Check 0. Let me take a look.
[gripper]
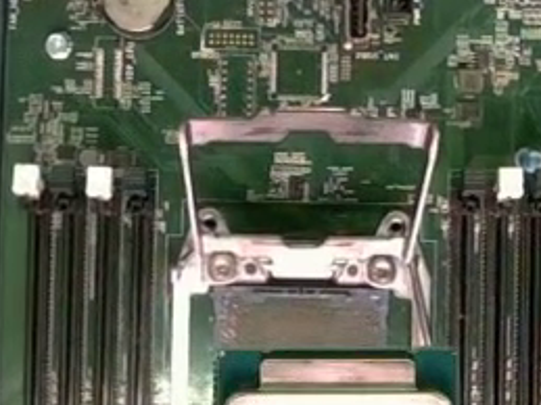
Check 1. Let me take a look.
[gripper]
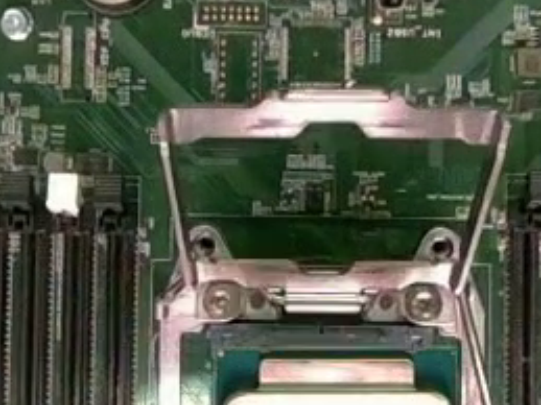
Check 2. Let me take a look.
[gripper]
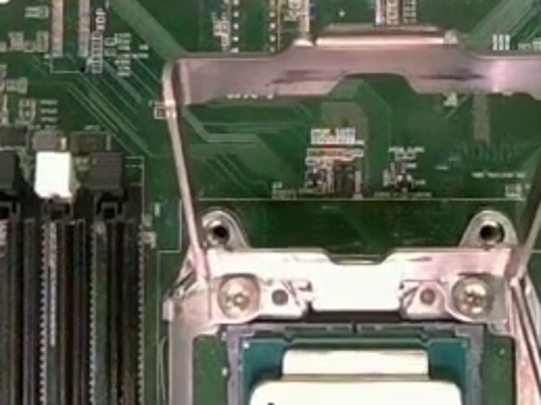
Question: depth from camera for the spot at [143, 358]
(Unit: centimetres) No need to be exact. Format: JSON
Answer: {"answer_cm": 17}

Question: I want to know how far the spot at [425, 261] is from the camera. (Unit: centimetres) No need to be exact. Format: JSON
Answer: {"answer_cm": 16}

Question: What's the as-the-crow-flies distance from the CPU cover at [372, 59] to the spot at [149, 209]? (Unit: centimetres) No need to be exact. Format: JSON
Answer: {"answer_cm": 6}

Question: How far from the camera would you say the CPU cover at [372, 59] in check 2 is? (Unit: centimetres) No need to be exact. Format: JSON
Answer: {"answer_cm": 17}

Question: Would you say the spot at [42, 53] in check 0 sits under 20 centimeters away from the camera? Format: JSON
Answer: {"answer": false}

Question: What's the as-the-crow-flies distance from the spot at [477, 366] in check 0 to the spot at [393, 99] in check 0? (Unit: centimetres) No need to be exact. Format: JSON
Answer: {"answer_cm": 8}

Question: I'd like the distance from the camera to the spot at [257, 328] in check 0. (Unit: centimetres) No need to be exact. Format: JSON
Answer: {"answer_cm": 25}

